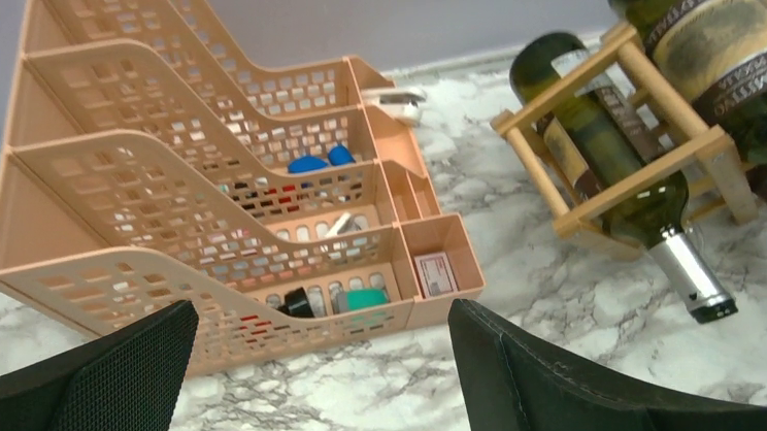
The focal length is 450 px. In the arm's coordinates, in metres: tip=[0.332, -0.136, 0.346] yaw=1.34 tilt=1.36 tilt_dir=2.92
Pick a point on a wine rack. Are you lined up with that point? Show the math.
Wine rack: pixel (704, 150)
Spot straight below the gripper: (336, 429)
Error right in the image ~ 0.255 m
Error up in the image ~ 0.150 m
Image right, in the arm's axes = (cos(yaw), sin(yaw)) = (cos(1.34), sin(1.34)) = (0.229, 0.973)
Image up, in the arm's axes = (-sin(yaw), cos(yaw)) = (-0.973, 0.229)
Move = error right * image right + error up * image up = 0.255 * (0.229, 0.973) + 0.150 * (-0.973, 0.229) = (-0.088, 0.282) m
New position = tip + move = (0.332, -0.136) + (-0.088, 0.282) = (0.244, 0.146) m
Distance to move = sqrt((-0.088)**2 + 0.282**2) = 0.295 m
Lined up (within 0.02 m)? 0.295 >= 0.02, so no
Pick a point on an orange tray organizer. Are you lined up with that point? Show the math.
Orange tray organizer: pixel (128, 231)
Spot straight below the gripper: (336, 429)
Error right in the image ~ -0.165 m
Error up in the image ~ 0.130 m
Image right, in the arm's axes = (cos(yaw), sin(yaw)) = (cos(1.34), sin(1.34)) = (0.229, 0.973)
Image up, in the arm's axes = (-sin(yaw), cos(yaw)) = (-0.973, 0.229)
Move = error right * image right + error up * image up = -0.165 * (0.229, 0.973) + 0.130 * (-0.973, 0.229) = (-0.164, -0.131) m
New position = tip + move = (0.332, -0.136) + (-0.164, -0.131) = (0.168, -0.267) m
Distance to move = sqrt((-0.164)**2 + (-0.131)**2) = 0.210 m
Lined up (within 0.02 m)? 0.210 >= 0.02, so no
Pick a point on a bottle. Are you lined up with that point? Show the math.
Bottle: pixel (595, 133)
Spot straight below the gripper: (336, 429)
Error right in the image ~ 0.223 m
Error up in the image ~ 0.214 m
Image right, in the arm's axes = (cos(yaw), sin(yaw)) = (cos(1.34), sin(1.34)) = (0.229, 0.973)
Image up, in the arm's axes = (-sin(yaw), cos(yaw)) = (-0.973, 0.229)
Move = error right * image right + error up * image up = 0.223 * (0.229, 0.973) + 0.214 * (-0.973, 0.229) = (-0.157, 0.266) m
New position = tip + move = (0.332, -0.136) + (-0.157, 0.266) = (0.175, 0.130) m
Distance to move = sqrt((-0.157)**2 + 0.266**2) = 0.309 m
Lined up (within 0.02 m)? 0.309 >= 0.02, so no
